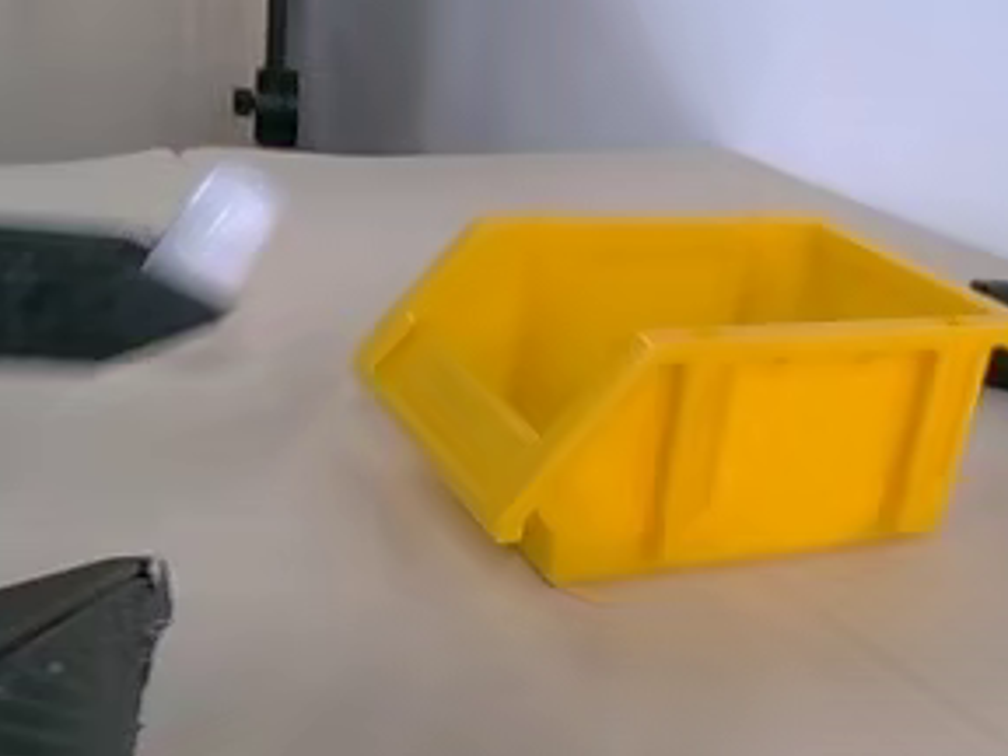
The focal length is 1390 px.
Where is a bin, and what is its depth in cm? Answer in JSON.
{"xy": [687, 390], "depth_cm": 38.5}
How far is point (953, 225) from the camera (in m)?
0.88
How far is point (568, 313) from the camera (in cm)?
49.0
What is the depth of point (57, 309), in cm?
27.2
